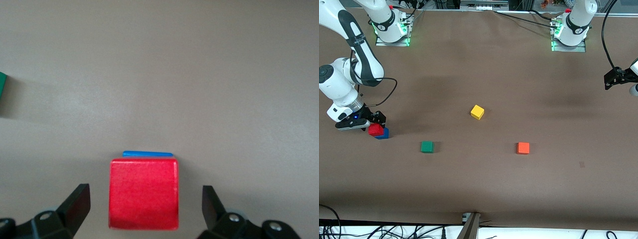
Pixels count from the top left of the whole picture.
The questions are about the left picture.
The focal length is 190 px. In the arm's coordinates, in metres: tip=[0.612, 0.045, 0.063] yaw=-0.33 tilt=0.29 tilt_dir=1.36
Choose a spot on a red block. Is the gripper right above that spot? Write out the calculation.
Red block: pixel (143, 195)
Where the gripper would land: (147, 190)
Offset right in the image ≈ -0.001 m
Offset up in the image ≈ 0.003 m
Image right, in the arm's axes = (cos(yaw), sin(yaw)) = (cos(-0.33), sin(-0.33)) = (0.946, -0.324)
Image up, in the arm's axes = (-sin(yaw), cos(yaw)) = (0.324, 0.946)
Move = offset right × image right + offset up × image up = -0.001 × (0.946, -0.324) + 0.003 × (0.324, 0.946) = (0.000, 0.003) m
New position = tip + move = (0.612, 0.045) + (0.000, 0.003) = (0.612, 0.048) m
Distance to move = √(0.000² + 0.003²) = 0.003 m
Lined up (within 0.02 m)? 0.003 < 0.02, so yes
